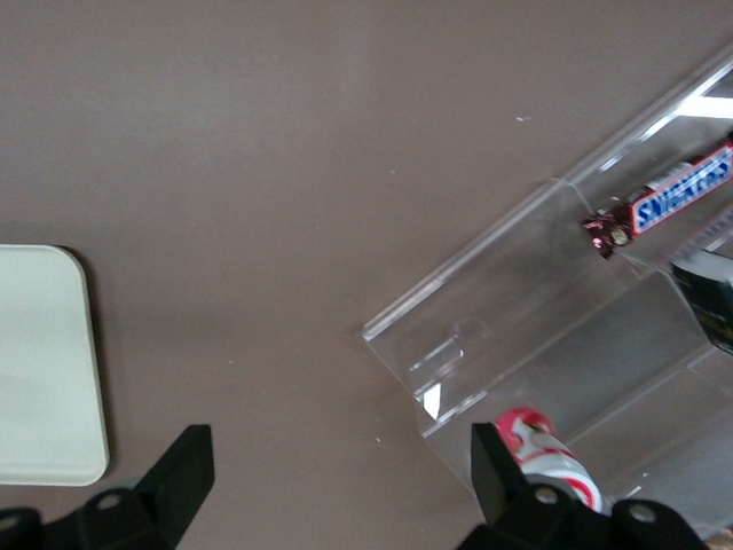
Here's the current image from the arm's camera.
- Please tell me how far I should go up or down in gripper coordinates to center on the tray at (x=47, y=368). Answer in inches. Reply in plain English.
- The up/down move of the end effector in its own frame that lines it up with the tray at (x=47, y=368) is 3.2 inches down.
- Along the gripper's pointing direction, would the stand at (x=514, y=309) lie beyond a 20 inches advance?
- No.
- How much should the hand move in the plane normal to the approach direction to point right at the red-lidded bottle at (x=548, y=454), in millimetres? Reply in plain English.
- The sideways and vertical offset from the gripper's axis to the red-lidded bottle at (x=548, y=454) is 128 millimetres right and 85 millimetres down.
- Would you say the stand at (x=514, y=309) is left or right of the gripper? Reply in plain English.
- In the photo, the stand at (x=514, y=309) is found to the right of the gripper.
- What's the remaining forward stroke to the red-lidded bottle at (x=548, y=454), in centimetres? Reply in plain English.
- The axial distance from the jaws to the red-lidded bottle at (x=548, y=454) is 13.2 centimetres.
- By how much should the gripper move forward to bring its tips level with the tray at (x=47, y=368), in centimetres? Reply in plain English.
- Only counting the approach direction, the tray at (x=47, y=368) is forward of the fingertip plane by 29.1 centimetres.
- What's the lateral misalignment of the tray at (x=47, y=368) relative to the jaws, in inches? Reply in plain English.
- The side offset from the fingertips to the tray at (x=47, y=368) works out to 13.0 inches left.
